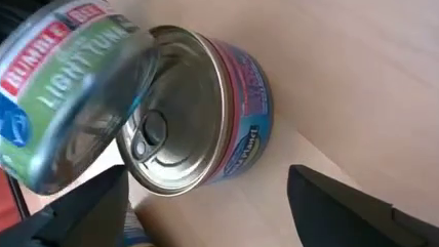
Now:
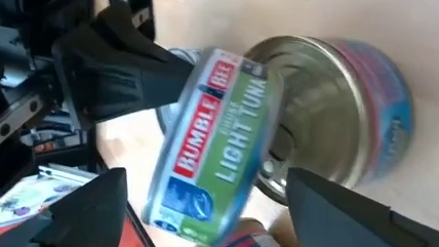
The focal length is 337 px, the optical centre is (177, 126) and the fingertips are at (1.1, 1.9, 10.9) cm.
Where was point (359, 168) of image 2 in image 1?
[212, 165]
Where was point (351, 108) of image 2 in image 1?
[217, 107]
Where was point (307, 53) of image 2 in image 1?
[192, 48]
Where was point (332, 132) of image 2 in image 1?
[198, 128]
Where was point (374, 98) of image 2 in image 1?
[238, 103]
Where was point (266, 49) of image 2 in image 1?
[160, 35]
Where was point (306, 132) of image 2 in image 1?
[178, 124]
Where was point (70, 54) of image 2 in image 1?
out of view
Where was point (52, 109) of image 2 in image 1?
out of view
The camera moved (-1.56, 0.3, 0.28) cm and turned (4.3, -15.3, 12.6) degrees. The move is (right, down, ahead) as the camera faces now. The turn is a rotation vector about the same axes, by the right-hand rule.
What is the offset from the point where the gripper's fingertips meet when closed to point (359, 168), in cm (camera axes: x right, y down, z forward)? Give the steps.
Same point in image 1: (212, 165)
Lens distortion: small
Without the rotation = (212, 165) rotated by (-4.3, 15.3, -12.6) degrees = (320, 175)
Shift in x = 320 - 359 = -39 px
Pixels from centre = 320 - 177 = 143 px
Depth = (focal length · move right - pixels from centre · move ahead) / shift = (337 · (-1.56) - 143 · 0.28) / (-39) = (-525.72 - 40.04) / (-39) = -565.76 / (-39) = 14.5 cm
Right of the camera = (x - centre x) · depth / focal length = (359 - 177) · 14.5 / 337 = 7.8 cm
Down from the camera = (y - centre y) · depth / focal length = (168 - 126) · 14.5 / 337 = 1.8 cm
Offset = (right, down, depth) - fingertips = (7.8, 1.8, 14.5) - (1.1, 1.9, 10.9) = (6.7, -0.1, 3.6) cm
Between the fingers? no
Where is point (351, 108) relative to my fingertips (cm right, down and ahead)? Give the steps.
Same point in image 1: (217, 107)
Lens distortion: small
Without the rotation = (217, 107) rotated by (-4.3, 15.3, -12.6) degrees = (310, 113)
Shift in x = 310 - 351 = -41 px
Pixels from centre = 310 - 177 = 133 px
Depth = (focal length · move right - pixels from centre · move ahead) / shift = (337 · (-1.56) - 133 · 0.28) / (-41) = (-525.72 - 37.24) / (-41) = -562.96 / (-41) = 13.7 cm
Right of the camera = (x - centre x) · depth / focal length = (351 - 177) · 13.7 / 337 = 7.1 cm
Down from the camera = (y - centre y) · depth / focal length = (108 - 126) · 13.7 / 337 = -0.7 cm
Offset = (right, down, depth) - fingertips = (7.1, -0.7, 13.7) - (1.1, 1.9, 10.9) = (6.0, -2.6, 2.8) cm
Between the fingers? no
